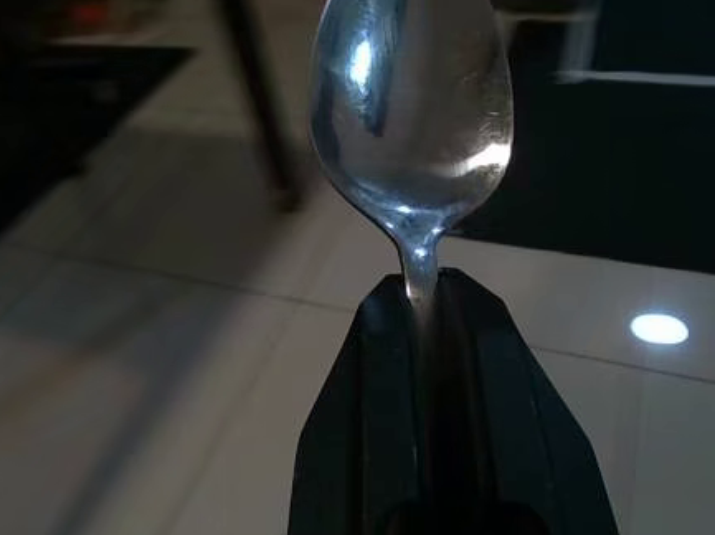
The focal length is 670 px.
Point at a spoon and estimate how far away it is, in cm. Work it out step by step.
Position in the image: (411, 113)
Endpoints: (311, 113), (512, 113)
Apparent size = 512 − 311 = 201 px
True size ≈ 3.9 cm
Depth = focal length × true size / apparent size = 670 × 3.9 / 201 = 13.0 cm
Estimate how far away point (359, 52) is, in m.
0.120
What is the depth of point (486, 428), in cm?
7.1
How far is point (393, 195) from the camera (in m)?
0.119
